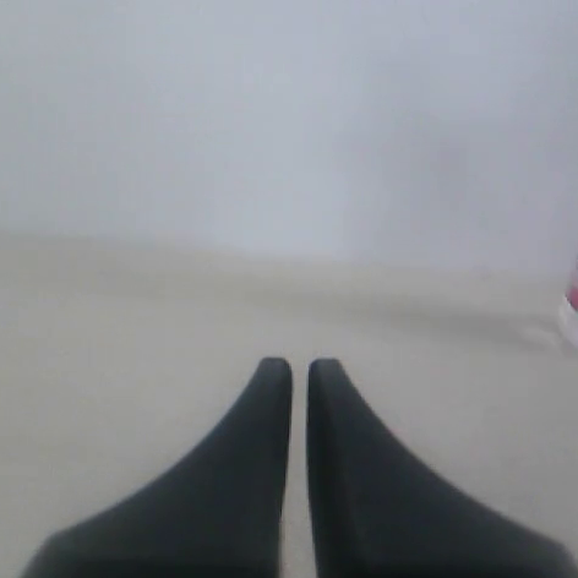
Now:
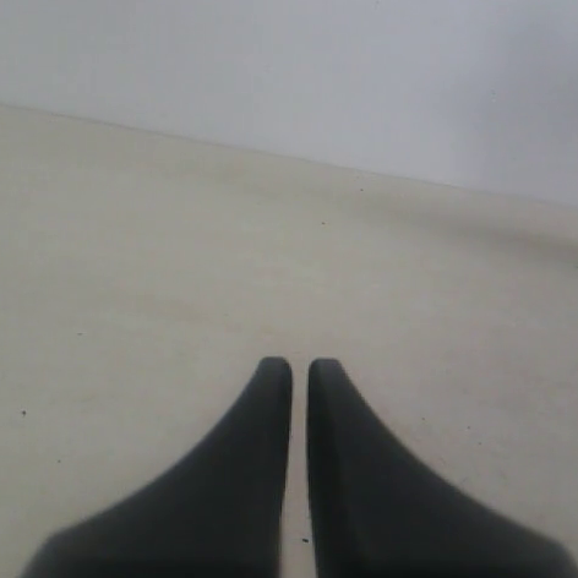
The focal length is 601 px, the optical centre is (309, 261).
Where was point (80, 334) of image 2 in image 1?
out of view
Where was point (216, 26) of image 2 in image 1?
[81, 137]
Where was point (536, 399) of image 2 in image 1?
hidden
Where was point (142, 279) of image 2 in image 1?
[10, 409]
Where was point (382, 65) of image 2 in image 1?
[251, 162]
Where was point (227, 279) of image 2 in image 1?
[105, 395]
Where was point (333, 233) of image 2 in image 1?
[218, 329]
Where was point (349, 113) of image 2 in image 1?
[225, 208]
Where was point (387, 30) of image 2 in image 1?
[251, 130]
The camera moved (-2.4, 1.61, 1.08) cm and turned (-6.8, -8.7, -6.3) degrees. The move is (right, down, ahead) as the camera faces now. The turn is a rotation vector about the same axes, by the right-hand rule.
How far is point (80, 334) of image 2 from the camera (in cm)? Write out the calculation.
In image 1: out of view, so can't triangulate
Estimated depth ≈ 37.6 cm
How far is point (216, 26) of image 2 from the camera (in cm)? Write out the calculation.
In image 1: (81, 137)
Lens distortion: small
With the camera's turn undone = (81, 137) rotated by (6.8, 8.7, 6.3) degrees = (193, 48)
Parallax in x = 193 - 216 = -23 px
Pixels from centre = 193 - 309 = -116 px
Depth = (focal length * move right - pixels from centre * move ahead) / parallax = (601 * (-2.4) - (-116) * 1.08) / (-23) = (-1442.4 - (-125.28)) / (-23) = -1317.12 / (-23) = 57.3 cm
